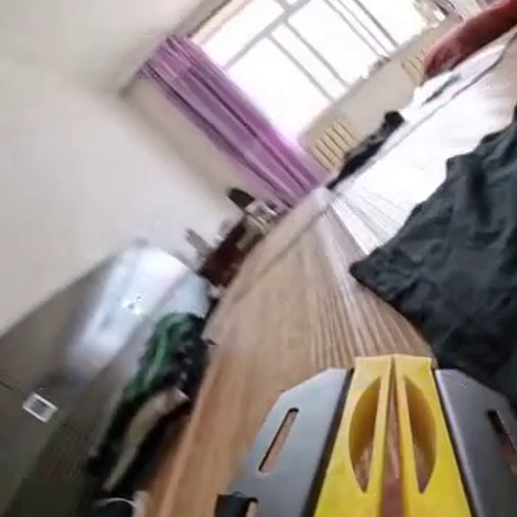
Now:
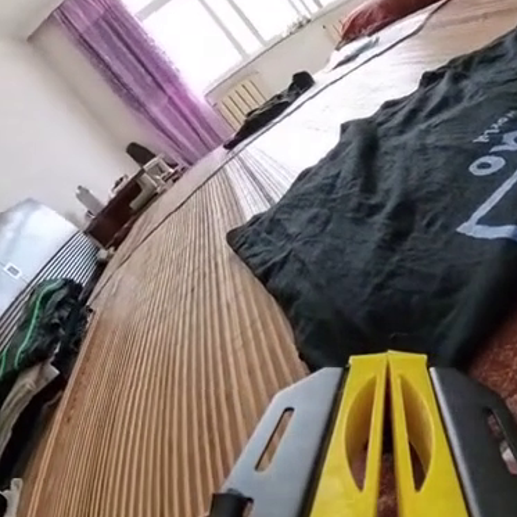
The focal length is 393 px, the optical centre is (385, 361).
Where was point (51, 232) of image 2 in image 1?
[165, 270]
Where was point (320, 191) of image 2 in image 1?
[437, 223]
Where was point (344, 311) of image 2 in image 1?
[475, 321]
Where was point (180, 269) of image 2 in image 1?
[303, 301]
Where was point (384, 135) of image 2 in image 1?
[489, 167]
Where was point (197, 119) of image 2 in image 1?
[292, 163]
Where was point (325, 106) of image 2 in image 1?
[421, 143]
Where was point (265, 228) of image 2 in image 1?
[388, 258]
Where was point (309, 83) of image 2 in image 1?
[400, 122]
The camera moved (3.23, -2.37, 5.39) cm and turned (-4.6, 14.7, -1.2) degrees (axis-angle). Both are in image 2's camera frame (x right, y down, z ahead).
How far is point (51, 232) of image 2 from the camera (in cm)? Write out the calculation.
In image 1: (165, 270)
Lens distortion: too large to triangulate
Estimated depth ≈ 233.2 cm
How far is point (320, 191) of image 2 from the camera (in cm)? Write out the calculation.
In image 1: (437, 223)
Lens distortion: too large to triangulate
Estimated depth ≈ 59.9 cm
